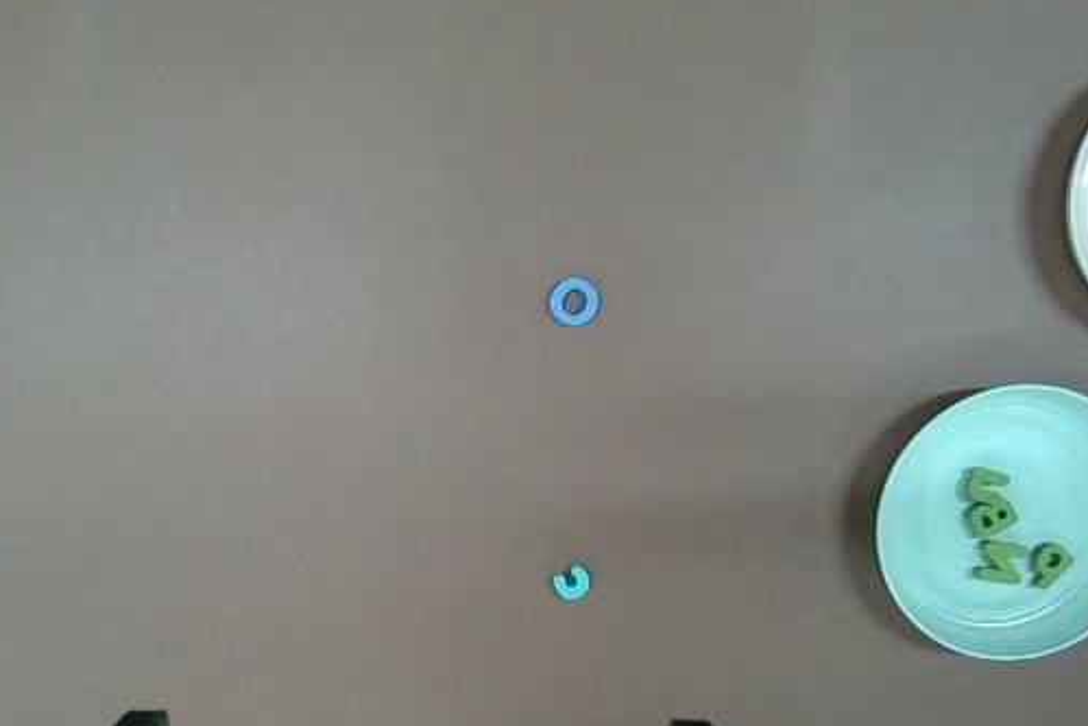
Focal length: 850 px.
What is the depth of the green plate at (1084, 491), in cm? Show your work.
Physical size ≈ 19.6 cm
Edges: (1018, 386), (1018, 659)
Size in pixels = 659 - 386 = 273 px
Depth = focal length * physical size / size in pixels = 850 * 19.6 / 273 = 61.0 cm
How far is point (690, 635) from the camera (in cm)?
62.8
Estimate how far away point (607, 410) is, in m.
0.61
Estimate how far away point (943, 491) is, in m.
0.61
